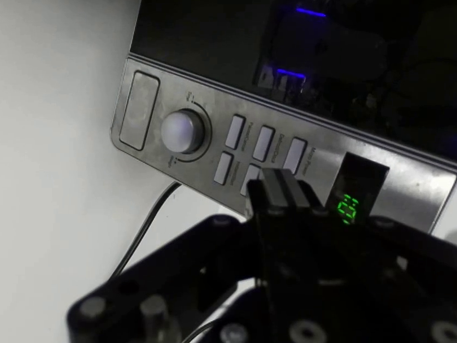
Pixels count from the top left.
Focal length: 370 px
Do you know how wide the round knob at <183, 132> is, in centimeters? 3.1 cm.
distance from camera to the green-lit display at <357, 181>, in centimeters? 21.3 cm.
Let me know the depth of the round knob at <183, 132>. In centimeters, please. 26.0 cm.
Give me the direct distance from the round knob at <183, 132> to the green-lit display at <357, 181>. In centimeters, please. 11.6 cm.
